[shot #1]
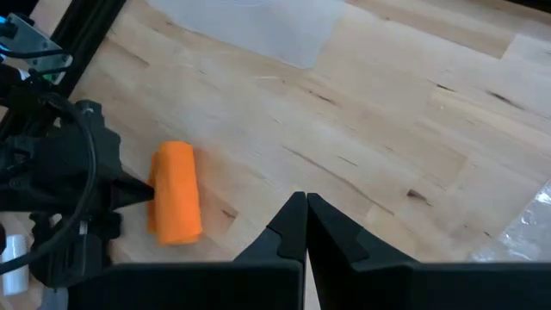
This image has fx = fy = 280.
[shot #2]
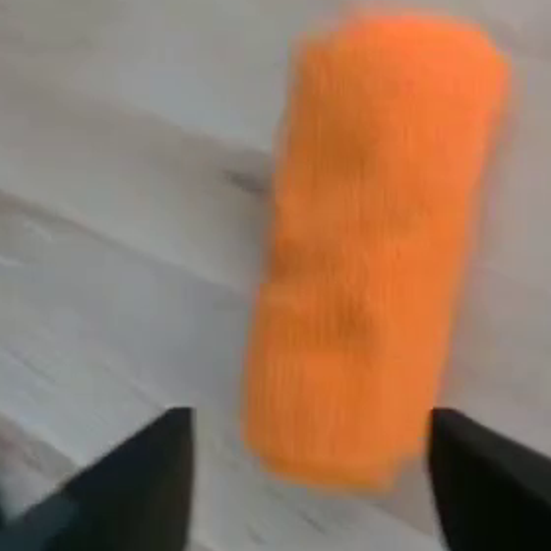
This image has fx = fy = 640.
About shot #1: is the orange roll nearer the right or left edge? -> Left
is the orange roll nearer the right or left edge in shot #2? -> Right
